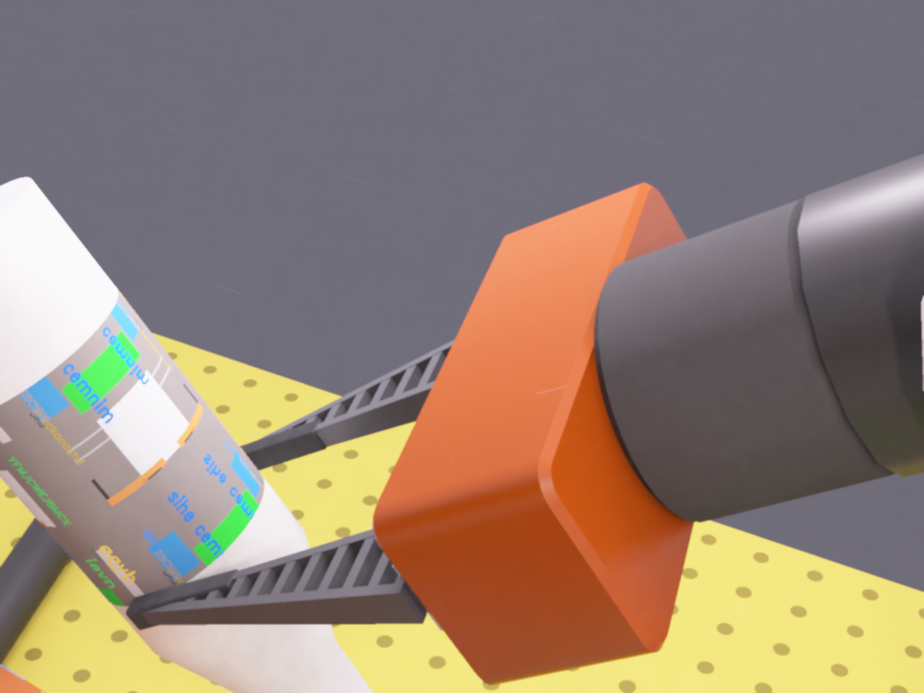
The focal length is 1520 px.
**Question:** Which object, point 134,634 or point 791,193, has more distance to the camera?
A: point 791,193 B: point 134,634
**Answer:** A

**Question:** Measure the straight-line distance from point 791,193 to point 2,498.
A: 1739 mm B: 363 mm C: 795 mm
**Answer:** A

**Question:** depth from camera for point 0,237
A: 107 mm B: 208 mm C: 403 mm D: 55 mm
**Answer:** C

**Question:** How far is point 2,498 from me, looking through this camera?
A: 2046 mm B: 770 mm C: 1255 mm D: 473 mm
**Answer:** B

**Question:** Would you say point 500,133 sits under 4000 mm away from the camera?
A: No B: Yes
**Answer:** B

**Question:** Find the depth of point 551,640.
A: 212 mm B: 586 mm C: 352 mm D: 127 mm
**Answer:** C

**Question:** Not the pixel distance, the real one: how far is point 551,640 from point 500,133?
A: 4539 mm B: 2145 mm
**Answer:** B

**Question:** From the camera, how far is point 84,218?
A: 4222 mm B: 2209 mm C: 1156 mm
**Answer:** B

